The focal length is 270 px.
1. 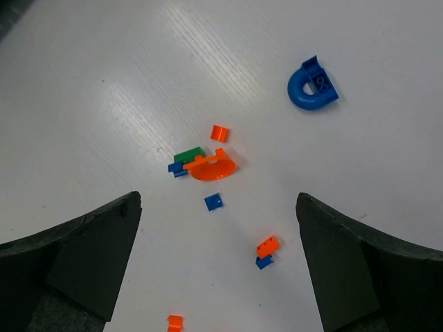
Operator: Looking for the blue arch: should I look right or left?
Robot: right
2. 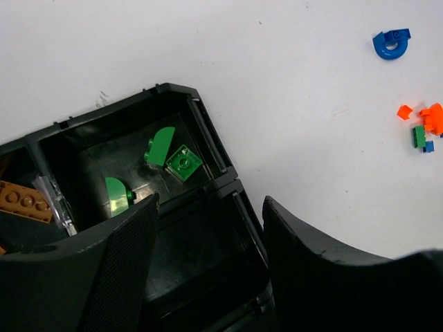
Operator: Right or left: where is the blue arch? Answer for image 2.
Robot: right
